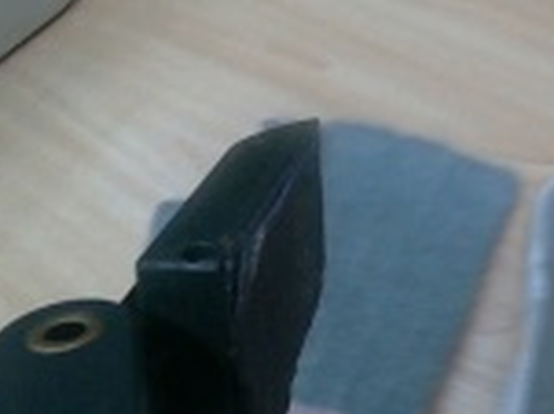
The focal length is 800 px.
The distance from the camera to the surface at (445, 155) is 26.7 centimetres.
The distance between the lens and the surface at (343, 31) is 32.3 centimetres.
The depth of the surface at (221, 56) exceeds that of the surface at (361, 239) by 7.2 centimetres.
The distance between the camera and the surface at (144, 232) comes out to 28.2 centimetres.
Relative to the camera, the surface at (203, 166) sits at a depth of 29.5 centimetres.
